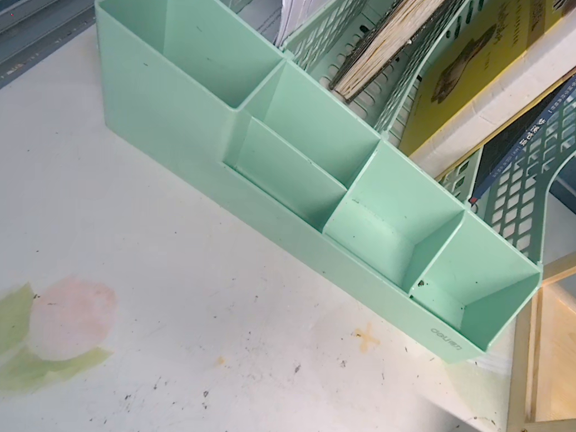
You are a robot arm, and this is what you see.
camera-to-surface at x=17, y=37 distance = 34.9 cm
the surface at x=565, y=197 z distance from camera = 50.1 cm
deeper object, the surface at x=260, y=5 vs the surface at x=547, y=401 = The surface at x=260, y=5
the surface at x=260, y=5 to the surface at x=571, y=352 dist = 46.4 cm
Distance (the surface at x=547, y=401, the surface at x=17, y=37) = 52.1 cm
the surface at x=424, y=284 camera distance = 32.7 cm
